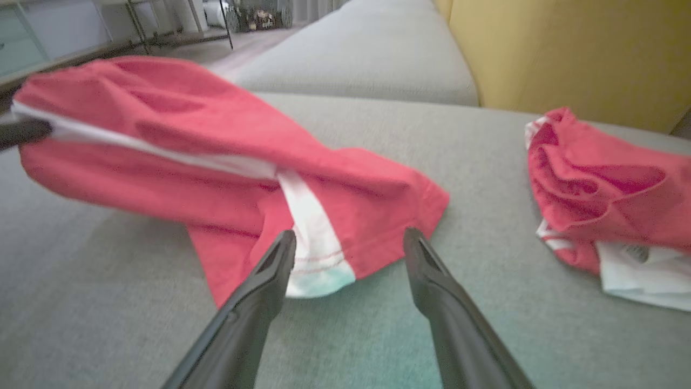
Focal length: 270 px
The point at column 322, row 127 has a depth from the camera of 11.7 in.
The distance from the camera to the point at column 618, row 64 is 15.0 in.
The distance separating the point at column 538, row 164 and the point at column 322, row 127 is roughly 8.2 in.
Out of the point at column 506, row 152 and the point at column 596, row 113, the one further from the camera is the point at column 596, row 113.
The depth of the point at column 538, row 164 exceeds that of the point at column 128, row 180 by 1.3 in.
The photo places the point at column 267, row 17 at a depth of 106.6 in.
